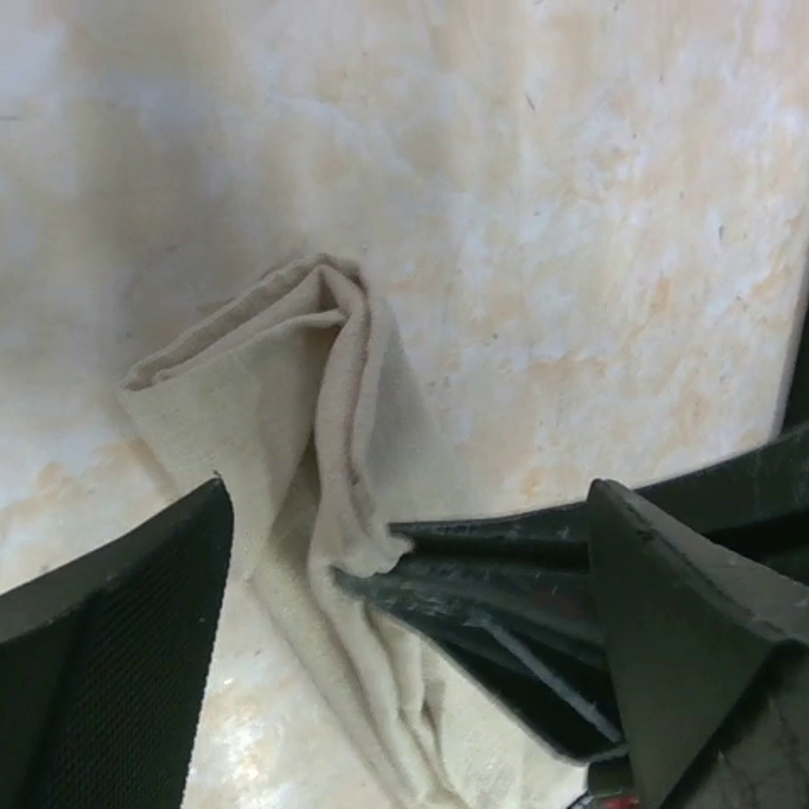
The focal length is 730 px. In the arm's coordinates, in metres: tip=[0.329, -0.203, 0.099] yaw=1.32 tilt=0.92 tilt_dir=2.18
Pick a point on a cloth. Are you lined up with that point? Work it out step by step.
Cloth: at (277, 403)
Going straight down, the gripper lands at: (251, 433)
Error right in the picture ≈ 0.007 m
Error up in the picture ≈ 0.007 m
Picture right, in the arm's axes = (cos(yaw), sin(yaw)) = (cos(1.32), sin(1.32)) = (0.248, 0.969)
Picture up, in the arm's axes = (-sin(yaw), cos(yaw)) = (-0.969, 0.248)
Move = error right · picture right + error up · picture up = 0.007 · (0.248, 0.969) + 0.007 · (-0.969, 0.248) = (-0.005, 0.009) m
Goal = tip + move = (0.329, -0.203) + (-0.005, 0.009) = (0.324, -0.194) m
Length of the move = √((-0.005)² + 0.009²) = 0.010 m
Lined up (within 0.02 m)? 0.010 < 0.02, so yes
